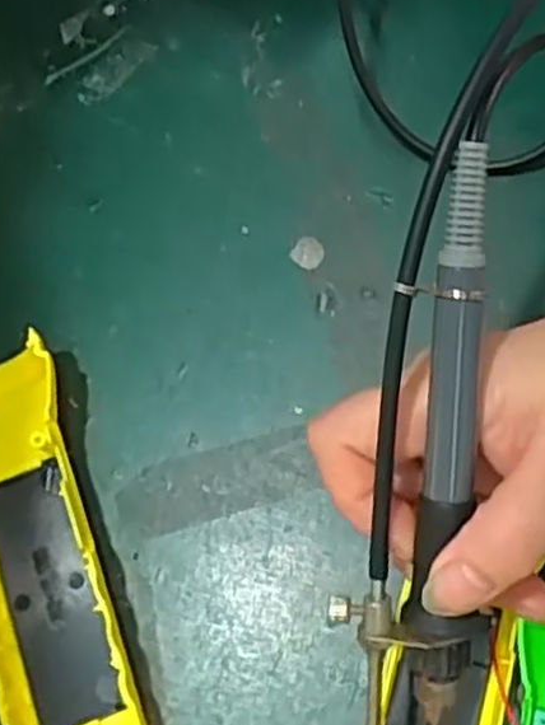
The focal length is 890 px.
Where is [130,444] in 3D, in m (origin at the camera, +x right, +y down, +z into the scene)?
(-0.053, 0.031, 0.355)

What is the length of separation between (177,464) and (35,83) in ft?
0.64

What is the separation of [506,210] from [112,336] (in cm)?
16.9

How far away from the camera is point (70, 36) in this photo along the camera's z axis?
0.42 meters

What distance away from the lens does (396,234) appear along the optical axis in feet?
1.19

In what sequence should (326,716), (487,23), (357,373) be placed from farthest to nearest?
(487,23), (357,373), (326,716)

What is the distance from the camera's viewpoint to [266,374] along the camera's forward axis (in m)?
0.35

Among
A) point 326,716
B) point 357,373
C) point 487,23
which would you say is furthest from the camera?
point 487,23

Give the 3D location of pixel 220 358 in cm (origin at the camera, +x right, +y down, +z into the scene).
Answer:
(-2.0, -0.2, 36.2)

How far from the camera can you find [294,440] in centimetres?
34.3

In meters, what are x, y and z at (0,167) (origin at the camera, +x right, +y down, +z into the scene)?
(-0.117, -0.086, 0.406)

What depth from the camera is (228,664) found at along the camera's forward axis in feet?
1.06

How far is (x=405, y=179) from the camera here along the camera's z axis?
367 mm

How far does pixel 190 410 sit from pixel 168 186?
10.1 cm

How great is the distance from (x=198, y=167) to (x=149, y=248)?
42 mm

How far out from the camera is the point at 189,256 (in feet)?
1.24

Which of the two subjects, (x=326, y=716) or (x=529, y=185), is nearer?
(x=326, y=716)

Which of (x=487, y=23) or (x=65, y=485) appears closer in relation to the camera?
(x=65, y=485)

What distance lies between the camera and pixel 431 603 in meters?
0.24

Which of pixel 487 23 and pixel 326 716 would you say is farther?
pixel 487 23

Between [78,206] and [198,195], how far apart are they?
52 mm

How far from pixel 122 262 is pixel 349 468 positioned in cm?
17.1

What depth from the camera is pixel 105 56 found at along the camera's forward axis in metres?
0.42
